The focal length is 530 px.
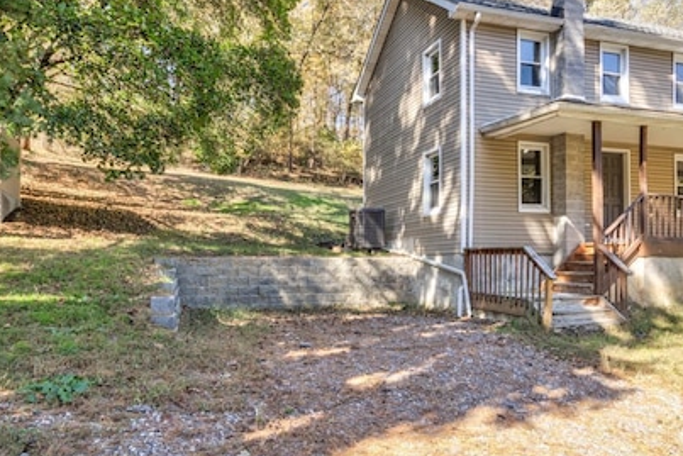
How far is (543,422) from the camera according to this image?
4.60m

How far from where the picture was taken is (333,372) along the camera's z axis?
5.64 meters

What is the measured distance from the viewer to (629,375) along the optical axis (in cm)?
615

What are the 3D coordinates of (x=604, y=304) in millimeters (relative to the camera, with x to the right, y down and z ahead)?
(4409, 1292, 8881)

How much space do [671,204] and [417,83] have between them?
236 inches

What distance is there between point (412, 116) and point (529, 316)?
21.0 feet

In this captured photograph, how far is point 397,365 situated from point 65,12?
8038mm

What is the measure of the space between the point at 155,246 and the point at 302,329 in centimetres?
427

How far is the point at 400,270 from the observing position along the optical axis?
10810 millimetres

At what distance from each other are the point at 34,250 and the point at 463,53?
8.80 m

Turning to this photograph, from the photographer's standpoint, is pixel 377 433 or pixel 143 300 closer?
pixel 377 433

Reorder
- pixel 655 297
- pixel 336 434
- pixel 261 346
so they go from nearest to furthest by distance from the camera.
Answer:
pixel 336 434 < pixel 261 346 < pixel 655 297

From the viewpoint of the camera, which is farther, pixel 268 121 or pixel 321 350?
pixel 268 121

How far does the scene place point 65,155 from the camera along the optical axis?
22290 mm

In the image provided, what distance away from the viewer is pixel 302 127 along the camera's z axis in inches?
1117

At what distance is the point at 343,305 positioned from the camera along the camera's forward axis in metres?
10.0

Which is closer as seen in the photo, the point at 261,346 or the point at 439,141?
the point at 261,346

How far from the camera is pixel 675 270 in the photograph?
32.0 ft

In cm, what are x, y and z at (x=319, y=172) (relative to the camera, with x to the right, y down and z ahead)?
(-119, -297, 2836)

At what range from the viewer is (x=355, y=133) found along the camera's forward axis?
1231 inches

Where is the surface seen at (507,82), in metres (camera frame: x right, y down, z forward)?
(3.42, -2.99, 11.04)

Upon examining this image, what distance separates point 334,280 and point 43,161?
14.8 meters

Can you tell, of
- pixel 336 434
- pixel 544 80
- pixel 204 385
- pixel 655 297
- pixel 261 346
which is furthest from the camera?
pixel 544 80
